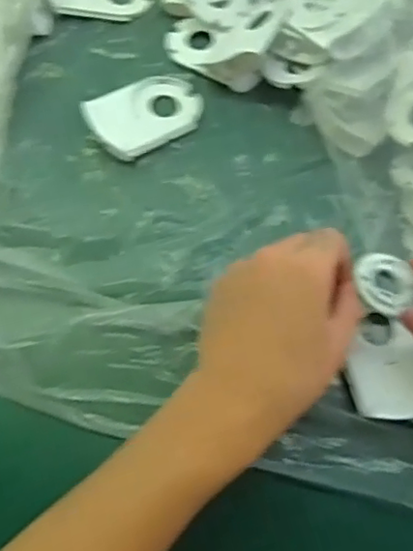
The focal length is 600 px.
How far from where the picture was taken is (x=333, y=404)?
36.9 cm

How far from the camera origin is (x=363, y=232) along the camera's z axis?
402mm

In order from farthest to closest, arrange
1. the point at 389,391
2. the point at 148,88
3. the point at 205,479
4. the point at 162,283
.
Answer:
the point at 148,88, the point at 162,283, the point at 389,391, the point at 205,479

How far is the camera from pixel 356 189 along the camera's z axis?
1.351 ft

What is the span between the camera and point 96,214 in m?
0.421

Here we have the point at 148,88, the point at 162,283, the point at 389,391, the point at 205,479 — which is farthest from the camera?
the point at 148,88

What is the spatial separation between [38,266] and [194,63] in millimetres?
205

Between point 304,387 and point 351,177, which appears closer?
point 304,387

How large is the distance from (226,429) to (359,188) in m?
0.194

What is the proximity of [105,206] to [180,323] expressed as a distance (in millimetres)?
105

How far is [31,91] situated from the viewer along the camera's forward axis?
460 millimetres

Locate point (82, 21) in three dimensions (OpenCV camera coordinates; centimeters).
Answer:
(-10.5, -21.7, 50.0)

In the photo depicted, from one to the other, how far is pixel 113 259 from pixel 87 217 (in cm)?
4.0

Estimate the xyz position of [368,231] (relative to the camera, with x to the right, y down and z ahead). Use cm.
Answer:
(11.0, -3.1, 40.2)

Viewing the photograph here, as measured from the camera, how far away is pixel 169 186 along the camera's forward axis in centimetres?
43.4

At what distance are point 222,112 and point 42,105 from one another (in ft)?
0.448

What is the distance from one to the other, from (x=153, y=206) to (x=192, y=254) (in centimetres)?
4.9

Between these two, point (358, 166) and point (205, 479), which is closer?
point (205, 479)

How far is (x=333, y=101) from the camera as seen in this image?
431mm

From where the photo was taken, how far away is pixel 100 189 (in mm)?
432

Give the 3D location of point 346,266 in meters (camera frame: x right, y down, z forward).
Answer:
(0.084, -0.006, 0.356)

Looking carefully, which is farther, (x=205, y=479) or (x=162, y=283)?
(x=162, y=283)

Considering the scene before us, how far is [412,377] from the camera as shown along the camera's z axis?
0.357 meters
